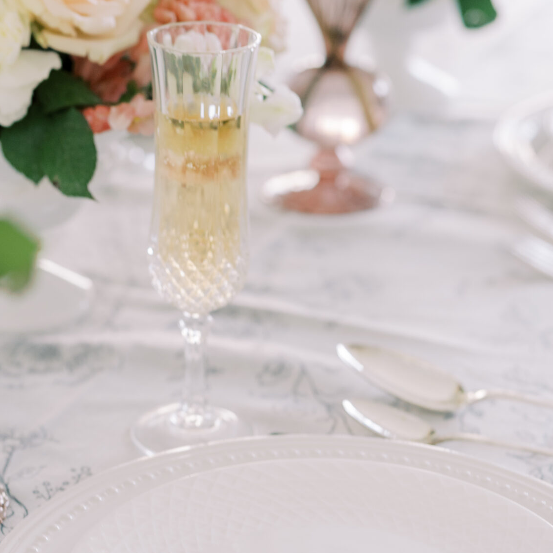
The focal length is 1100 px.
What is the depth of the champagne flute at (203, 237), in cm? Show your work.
Edge pixels: (203, 22), (184, 446)
Real span ≈ 30.1 cm
Span in the image = √((203 - 184)² + (446 - 22)²) = 424 px
Distance = focal length · real span / span in the image = 1100 · 30.1 / 424 = 78.1 cm
